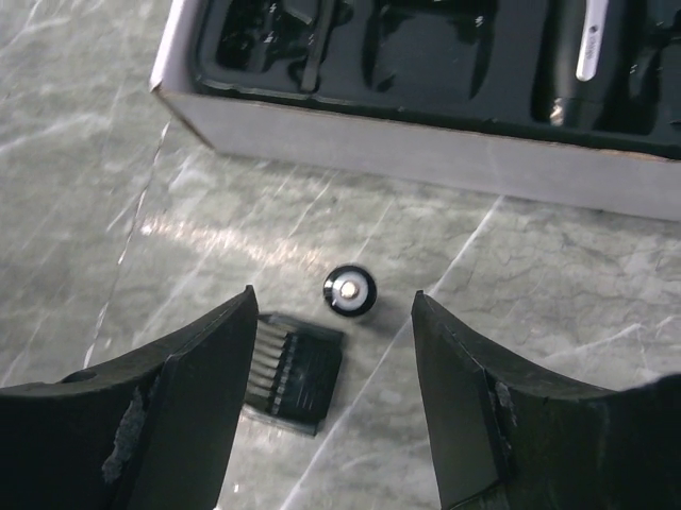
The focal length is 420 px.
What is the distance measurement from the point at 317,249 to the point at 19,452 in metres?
0.165

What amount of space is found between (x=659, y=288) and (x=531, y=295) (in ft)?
0.190

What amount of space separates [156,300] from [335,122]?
12.9 cm

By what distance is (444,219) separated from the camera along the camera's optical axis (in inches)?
8.15

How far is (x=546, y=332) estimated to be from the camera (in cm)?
19.3

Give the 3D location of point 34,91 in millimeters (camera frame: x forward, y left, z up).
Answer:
(244, 185, 95)

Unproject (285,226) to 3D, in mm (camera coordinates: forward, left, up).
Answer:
(214, 32, 13)

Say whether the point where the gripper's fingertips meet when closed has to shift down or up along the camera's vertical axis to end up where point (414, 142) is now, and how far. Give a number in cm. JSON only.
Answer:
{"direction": "up", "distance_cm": 6.4}

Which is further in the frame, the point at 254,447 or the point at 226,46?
the point at 254,447

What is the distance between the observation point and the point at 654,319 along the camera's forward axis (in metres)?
0.189

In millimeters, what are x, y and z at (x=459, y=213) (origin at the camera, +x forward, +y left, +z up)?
(207, -55, 20)

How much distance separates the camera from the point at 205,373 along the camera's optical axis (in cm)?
9.8

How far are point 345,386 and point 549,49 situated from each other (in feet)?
0.554

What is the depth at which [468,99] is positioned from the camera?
0.533ft

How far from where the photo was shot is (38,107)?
242mm

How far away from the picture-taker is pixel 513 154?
0.164 m

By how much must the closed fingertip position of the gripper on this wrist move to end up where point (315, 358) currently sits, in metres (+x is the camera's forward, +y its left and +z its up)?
(0.043, 0.010, -0.030)

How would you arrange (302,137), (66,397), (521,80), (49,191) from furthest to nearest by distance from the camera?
(49,191) > (302,137) > (521,80) > (66,397)

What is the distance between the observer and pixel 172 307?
212 mm

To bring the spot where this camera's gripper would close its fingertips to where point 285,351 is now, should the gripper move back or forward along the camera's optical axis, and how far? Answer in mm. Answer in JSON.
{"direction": "forward", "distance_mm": 46}

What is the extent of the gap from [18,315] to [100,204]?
7.2 cm

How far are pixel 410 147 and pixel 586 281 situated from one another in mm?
105

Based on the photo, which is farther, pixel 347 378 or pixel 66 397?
pixel 347 378

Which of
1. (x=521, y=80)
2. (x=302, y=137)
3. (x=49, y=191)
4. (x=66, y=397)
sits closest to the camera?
(x=66, y=397)

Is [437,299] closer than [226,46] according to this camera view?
No

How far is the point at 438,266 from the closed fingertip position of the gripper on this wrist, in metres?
0.074

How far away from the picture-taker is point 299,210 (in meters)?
0.215
